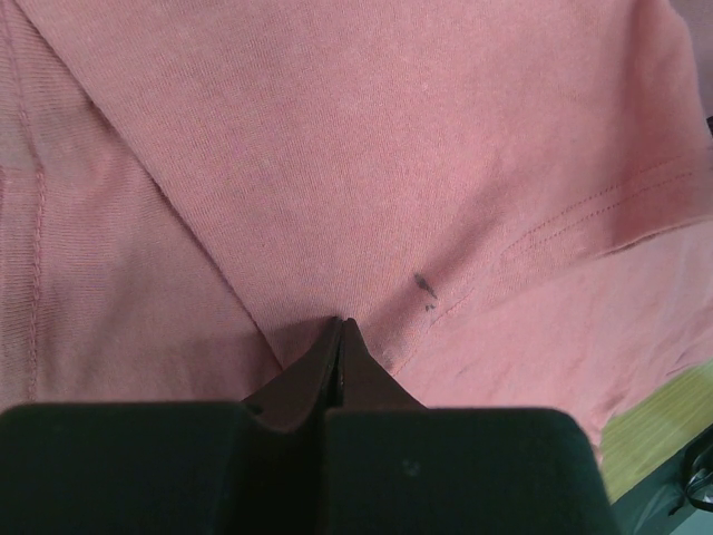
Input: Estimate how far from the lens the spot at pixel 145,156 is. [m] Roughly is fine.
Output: 0.11 m
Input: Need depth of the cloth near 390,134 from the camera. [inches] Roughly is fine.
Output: 5 in
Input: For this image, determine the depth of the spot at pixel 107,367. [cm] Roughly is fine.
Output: 12 cm
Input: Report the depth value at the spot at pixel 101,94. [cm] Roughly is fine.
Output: 10 cm
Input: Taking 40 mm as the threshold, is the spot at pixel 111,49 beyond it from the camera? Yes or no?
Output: yes
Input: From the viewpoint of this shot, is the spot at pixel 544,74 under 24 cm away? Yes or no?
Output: yes
